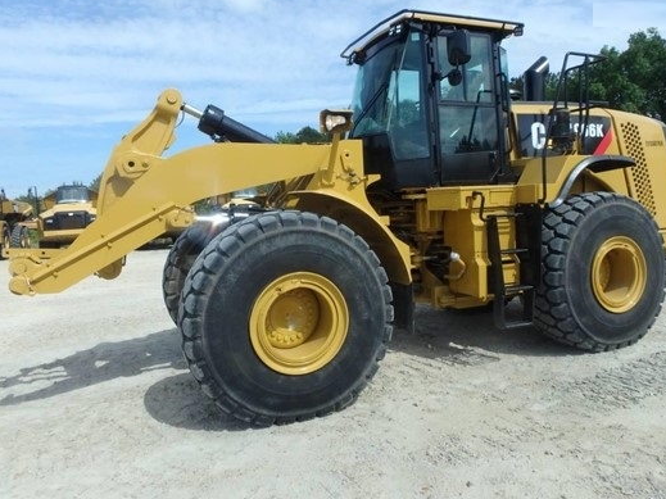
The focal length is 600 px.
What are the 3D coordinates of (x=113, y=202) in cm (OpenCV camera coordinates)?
(-152, -33, 419)

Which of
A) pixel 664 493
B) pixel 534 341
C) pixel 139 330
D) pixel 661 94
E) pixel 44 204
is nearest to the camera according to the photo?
pixel 664 493

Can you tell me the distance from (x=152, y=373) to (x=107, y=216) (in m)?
1.45

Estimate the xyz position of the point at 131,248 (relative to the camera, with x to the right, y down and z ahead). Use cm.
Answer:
(-133, -1, 399)

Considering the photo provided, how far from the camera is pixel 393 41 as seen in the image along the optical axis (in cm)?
484

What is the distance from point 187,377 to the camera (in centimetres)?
459

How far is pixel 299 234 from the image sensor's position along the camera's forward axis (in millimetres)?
3740

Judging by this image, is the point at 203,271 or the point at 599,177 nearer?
the point at 203,271

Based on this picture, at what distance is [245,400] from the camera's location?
3.56 m

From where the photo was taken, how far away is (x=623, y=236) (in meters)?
5.05

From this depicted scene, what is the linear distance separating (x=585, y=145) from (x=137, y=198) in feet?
13.5

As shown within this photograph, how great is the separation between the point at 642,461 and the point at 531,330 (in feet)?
8.80

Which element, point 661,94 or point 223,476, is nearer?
point 223,476

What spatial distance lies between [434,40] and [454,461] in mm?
3219

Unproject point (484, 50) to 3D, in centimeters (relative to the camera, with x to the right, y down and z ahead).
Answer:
(130, -171, 509)

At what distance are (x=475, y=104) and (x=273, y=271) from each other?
8.07ft

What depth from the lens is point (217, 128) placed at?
188 inches

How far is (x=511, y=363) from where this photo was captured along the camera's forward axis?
4.72m

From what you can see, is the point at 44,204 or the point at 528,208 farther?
the point at 44,204

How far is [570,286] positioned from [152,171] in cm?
327

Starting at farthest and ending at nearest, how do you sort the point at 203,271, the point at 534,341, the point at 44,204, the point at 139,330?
the point at 44,204 → the point at 139,330 → the point at 534,341 → the point at 203,271

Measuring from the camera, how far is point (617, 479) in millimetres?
2865

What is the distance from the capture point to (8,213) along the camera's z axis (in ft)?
67.1
